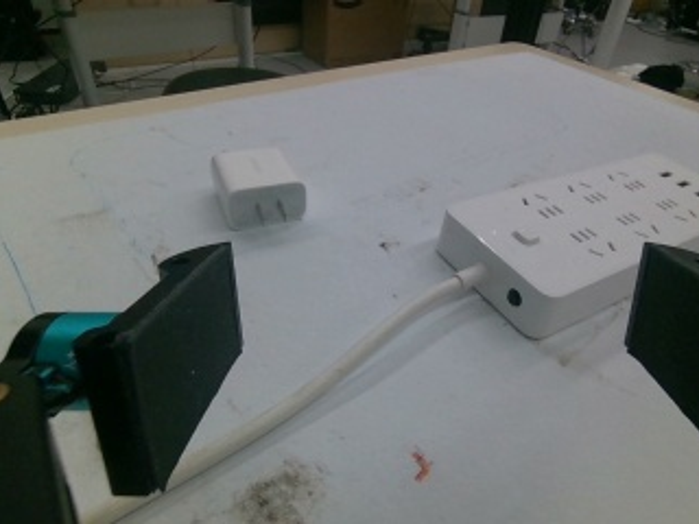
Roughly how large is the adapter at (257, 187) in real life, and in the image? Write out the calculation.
Physical size ≈ 4.5 cm
Opposite edges: (220, 193), (300, 181)
Size in the image = √((300 − 220)² + (193 − 181)²) = 81 px
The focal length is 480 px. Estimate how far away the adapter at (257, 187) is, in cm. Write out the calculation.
Distance from the camera = focal length × physical size / size in the image = 480 × 4.5 / 81 = 26.7 cm
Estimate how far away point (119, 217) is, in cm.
27.8
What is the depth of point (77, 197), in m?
0.29
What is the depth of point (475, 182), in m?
0.36
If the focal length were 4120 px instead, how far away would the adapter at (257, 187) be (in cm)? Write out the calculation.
Distance from the camera = focal length × physical size / size in the image = 4120 × 4.5 / 81 = 228.9 cm
